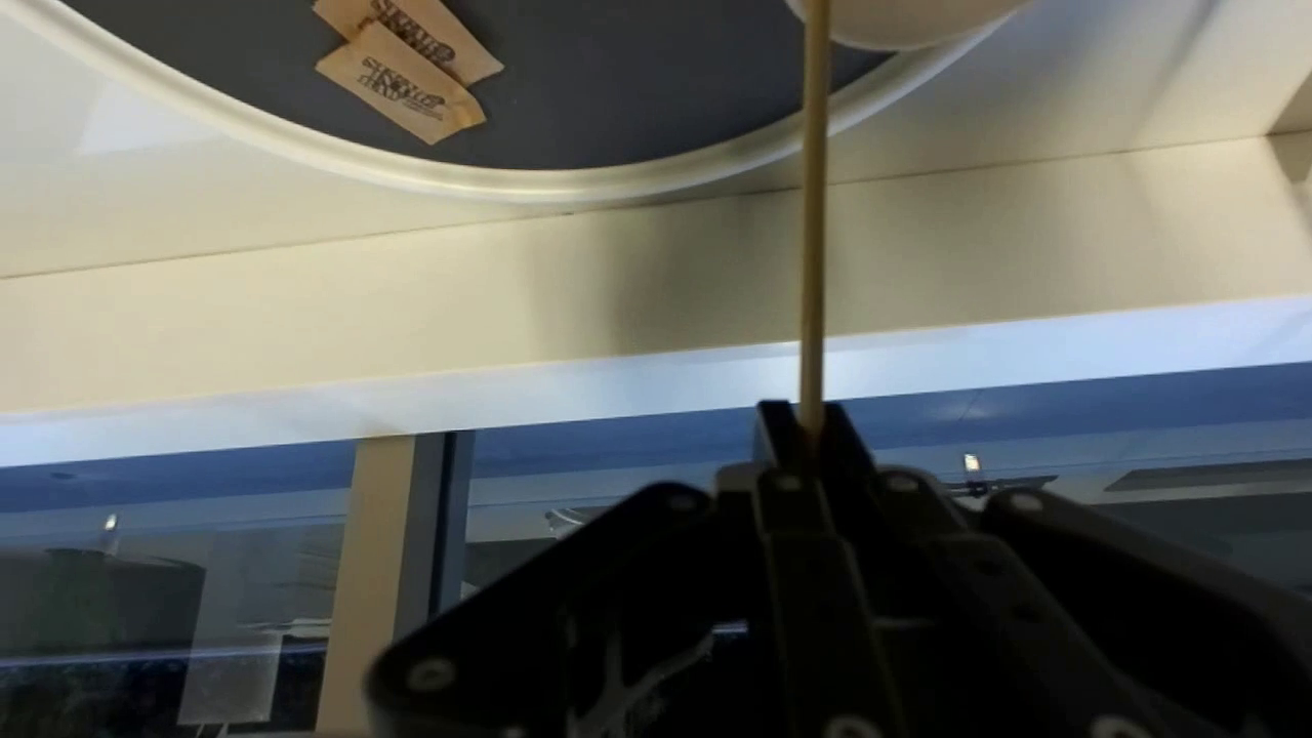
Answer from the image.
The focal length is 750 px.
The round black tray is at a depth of 34.6 centimeters.
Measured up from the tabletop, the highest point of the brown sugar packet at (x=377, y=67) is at 2.9 centimeters.
